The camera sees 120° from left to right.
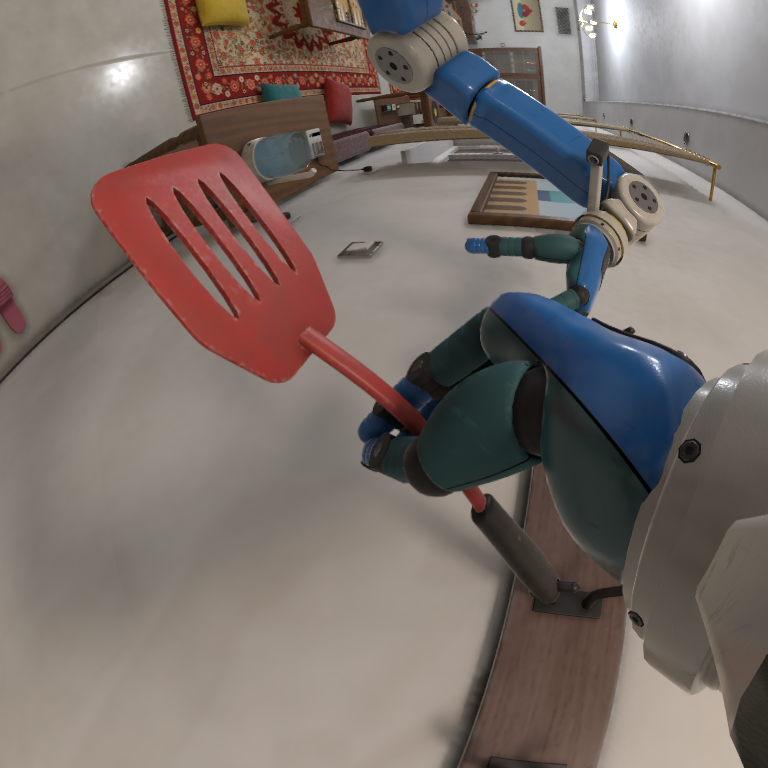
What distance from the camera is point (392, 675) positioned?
0.728 ft

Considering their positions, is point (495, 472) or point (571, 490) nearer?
point (571, 490)

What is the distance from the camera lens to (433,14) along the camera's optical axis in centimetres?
25.8

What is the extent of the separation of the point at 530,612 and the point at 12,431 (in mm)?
1063

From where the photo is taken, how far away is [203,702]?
0.205m

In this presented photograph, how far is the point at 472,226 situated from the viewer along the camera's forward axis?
854 mm

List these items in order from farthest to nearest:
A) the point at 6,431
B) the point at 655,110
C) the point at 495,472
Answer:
1. the point at 655,110
2. the point at 6,431
3. the point at 495,472

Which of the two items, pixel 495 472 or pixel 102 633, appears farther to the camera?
pixel 102 633

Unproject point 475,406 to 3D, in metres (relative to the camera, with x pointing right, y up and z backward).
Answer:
(0.023, -0.006, -0.089)

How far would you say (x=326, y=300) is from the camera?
0.153 meters

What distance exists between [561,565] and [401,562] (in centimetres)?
13.7

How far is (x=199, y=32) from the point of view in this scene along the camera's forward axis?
1182 millimetres

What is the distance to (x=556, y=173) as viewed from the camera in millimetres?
336

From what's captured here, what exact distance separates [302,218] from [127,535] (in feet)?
3.670

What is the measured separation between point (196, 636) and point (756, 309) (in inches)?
40.51

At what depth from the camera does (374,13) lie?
9.90 inches

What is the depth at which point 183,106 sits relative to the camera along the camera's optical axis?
4.361 ft

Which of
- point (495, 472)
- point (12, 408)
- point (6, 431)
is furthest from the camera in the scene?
point (12, 408)

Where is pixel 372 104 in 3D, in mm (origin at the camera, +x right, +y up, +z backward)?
(-125, 3050, -3198)

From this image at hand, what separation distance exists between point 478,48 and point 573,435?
26.039 ft

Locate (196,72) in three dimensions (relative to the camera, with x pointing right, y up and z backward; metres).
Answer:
(-1.023, 1.699, -1.300)

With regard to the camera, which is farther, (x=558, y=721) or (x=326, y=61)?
(x=326, y=61)

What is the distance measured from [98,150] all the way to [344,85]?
2318mm
